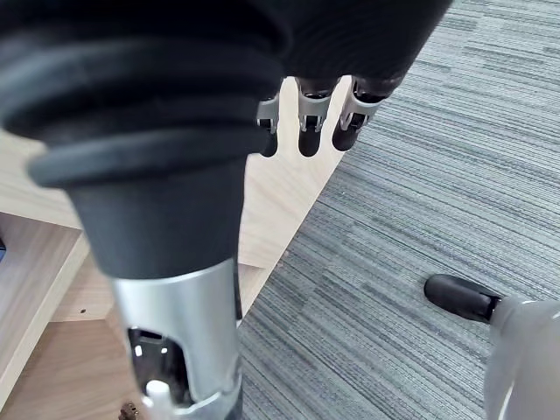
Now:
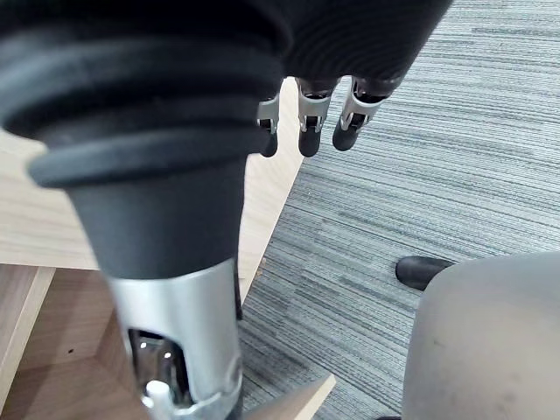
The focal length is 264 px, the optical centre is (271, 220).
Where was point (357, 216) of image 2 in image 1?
[391, 224]
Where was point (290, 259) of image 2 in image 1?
[313, 257]
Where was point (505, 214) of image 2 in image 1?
[550, 248]
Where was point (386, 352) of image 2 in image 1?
[400, 366]
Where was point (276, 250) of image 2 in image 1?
[300, 245]
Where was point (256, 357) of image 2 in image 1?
[265, 348]
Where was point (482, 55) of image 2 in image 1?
[550, 78]
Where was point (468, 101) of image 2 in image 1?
[529, 123]
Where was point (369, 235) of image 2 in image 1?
[401, 246]
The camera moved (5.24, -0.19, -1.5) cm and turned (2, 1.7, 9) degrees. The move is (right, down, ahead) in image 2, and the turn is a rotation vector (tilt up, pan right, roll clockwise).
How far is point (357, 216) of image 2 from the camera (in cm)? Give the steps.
Same point in image 1: (391, 224)
Lens distortion: small
Corrected for the turn = (391, 224) rotated by (-2, -1.7, -9) degrees = (382, 215)
Parallax in x = 382 - 357 = 25 px
Pixels from centre = 382 - 271 = 111 px
Depth = (focal length × move right - pixels from centre × move ahead) / parallax = (264 × 5.24 - 111 × (-1.5)) / 25 = (1383.36 - (-166.5)) / 25 = 1549.86 / 25 = 62.0 cm
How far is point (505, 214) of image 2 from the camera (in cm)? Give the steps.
Same point in image 1: (550, 248)
Lens distortion: too large to triangulate
Depth by eye ≈ 51.1 cm
